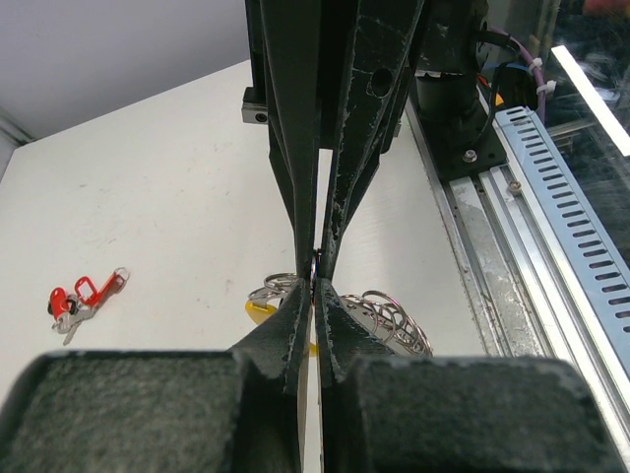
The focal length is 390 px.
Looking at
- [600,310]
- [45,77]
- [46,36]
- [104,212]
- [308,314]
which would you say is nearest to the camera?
[308,314]

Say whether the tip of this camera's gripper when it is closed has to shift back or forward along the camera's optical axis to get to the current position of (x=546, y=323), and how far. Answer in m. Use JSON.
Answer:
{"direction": "forward", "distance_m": 0.162}

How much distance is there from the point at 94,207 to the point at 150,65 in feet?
0.952

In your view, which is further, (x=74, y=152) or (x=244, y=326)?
(x=74, y=152)

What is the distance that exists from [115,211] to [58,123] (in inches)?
14.70

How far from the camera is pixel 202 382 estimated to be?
1.29 inches

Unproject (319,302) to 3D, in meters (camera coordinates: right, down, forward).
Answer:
(0.001, 0.019, 0.117)

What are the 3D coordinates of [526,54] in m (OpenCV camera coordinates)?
(0.243, -0.214, 0.441)

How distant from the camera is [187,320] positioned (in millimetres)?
418

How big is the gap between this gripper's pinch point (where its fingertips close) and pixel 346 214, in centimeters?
3.2

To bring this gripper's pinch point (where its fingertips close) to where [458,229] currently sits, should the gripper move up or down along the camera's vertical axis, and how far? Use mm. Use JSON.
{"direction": "up", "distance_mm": 29}

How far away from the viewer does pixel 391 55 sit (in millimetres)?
128

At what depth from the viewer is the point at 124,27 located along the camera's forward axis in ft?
2.048

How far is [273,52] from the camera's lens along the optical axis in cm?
12.9

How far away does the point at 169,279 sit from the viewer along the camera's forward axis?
1.489 feet

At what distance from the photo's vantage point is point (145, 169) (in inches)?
22.52

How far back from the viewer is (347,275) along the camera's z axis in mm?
386

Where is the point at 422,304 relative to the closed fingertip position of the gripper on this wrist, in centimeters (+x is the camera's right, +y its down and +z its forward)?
(9.7, 4.0, 19.9)

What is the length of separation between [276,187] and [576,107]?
33.9cm

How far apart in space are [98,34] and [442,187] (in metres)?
0.611

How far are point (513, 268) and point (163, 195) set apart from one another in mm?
437

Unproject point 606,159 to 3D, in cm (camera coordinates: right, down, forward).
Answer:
(27.6, -7.7, 36.2)

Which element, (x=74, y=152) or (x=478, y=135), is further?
(x=74, y=152)

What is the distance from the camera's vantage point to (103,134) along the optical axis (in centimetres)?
65.6

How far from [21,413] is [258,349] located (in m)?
0.051

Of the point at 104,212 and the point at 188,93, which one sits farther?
the point at 188,93

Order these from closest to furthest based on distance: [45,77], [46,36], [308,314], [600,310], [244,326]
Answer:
[308,314] < [600,310] < [244,326] < [46,36] < [45,77]
